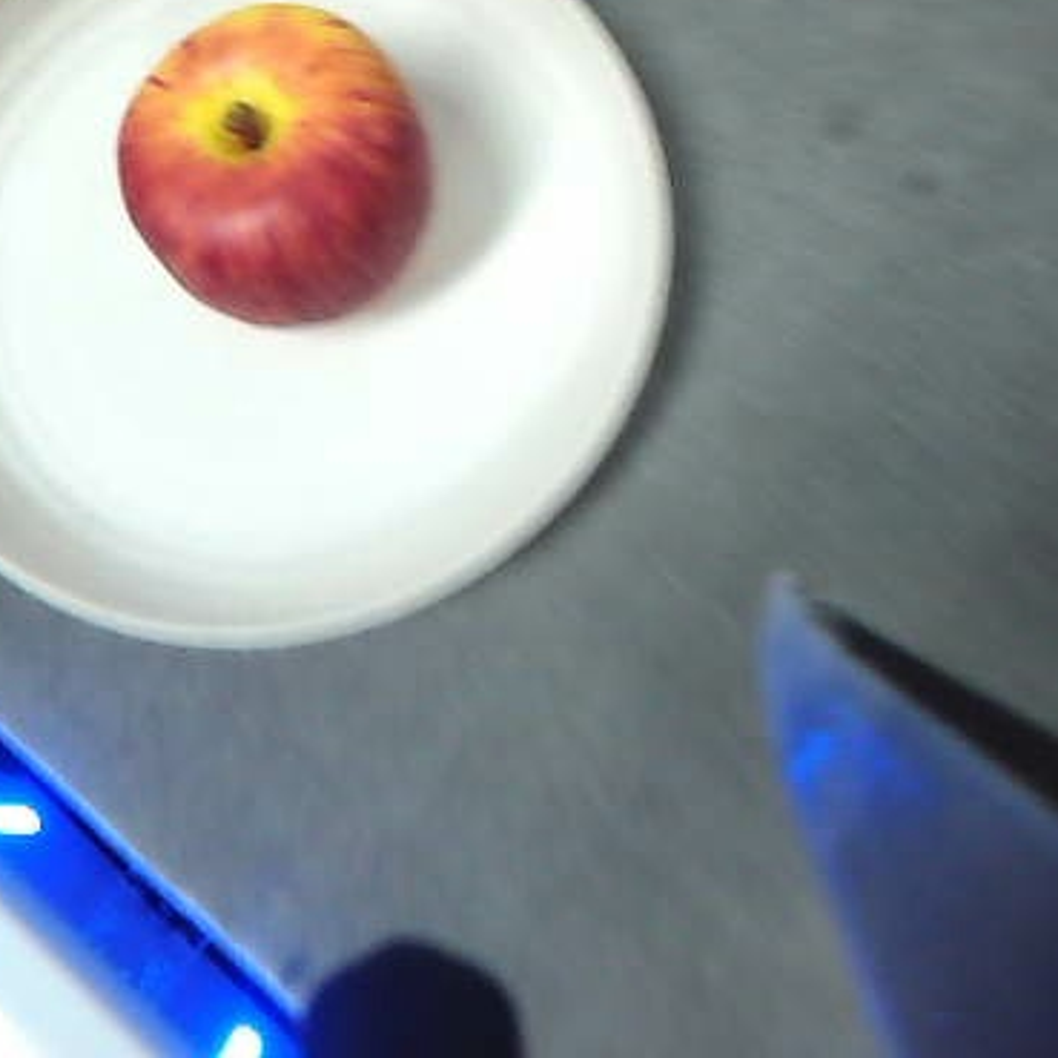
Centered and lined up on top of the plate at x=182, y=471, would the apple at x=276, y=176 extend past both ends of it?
no
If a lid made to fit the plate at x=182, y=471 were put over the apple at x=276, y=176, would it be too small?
no
